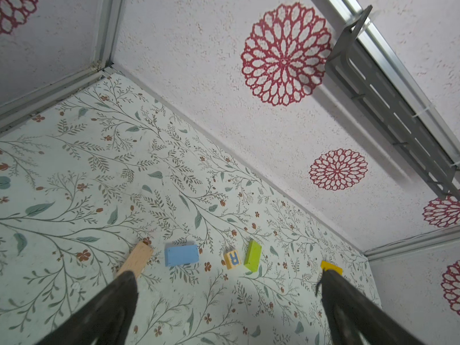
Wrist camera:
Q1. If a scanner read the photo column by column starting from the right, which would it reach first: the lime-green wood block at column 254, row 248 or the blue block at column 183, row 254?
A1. The lime-green wood block.

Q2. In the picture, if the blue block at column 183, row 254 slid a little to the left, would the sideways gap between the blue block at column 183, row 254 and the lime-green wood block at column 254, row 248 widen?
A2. Yes.

